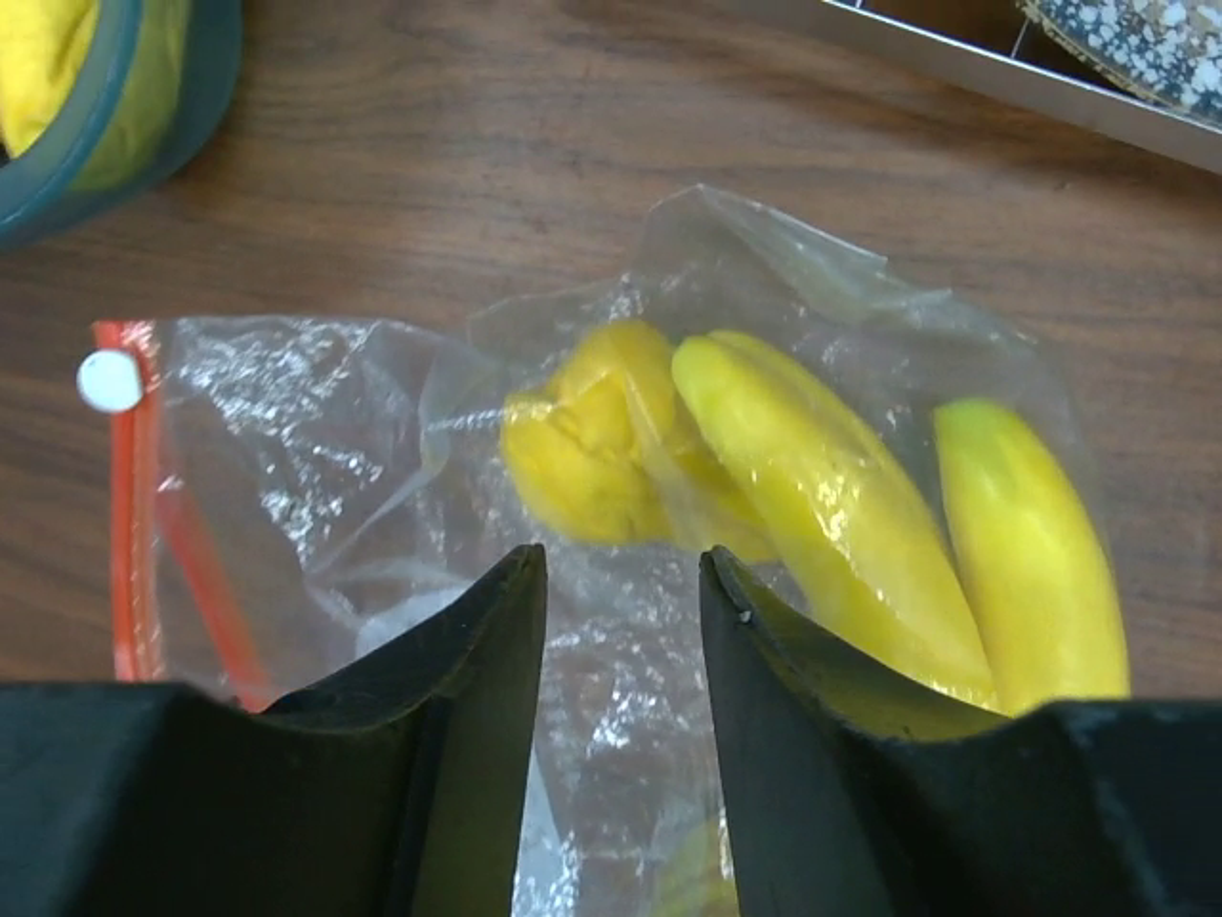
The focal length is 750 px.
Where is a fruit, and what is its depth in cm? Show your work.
Position in the image: (1033, 558)
Endpoints: (961, 568), (1096, 535)
Apparent span = sqrt((1096 - 961)**2 + (568 - 535)**2) = 139 px
Actual span ~ 3.4 cm
Depth = focal length * actual span / apparent span = 750 * 3.4 / 139 = 18.3 cm
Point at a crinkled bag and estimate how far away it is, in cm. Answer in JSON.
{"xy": [808, 411], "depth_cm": 17.3}
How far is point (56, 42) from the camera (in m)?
0.209
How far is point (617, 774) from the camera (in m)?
0.267
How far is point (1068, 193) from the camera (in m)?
0.204
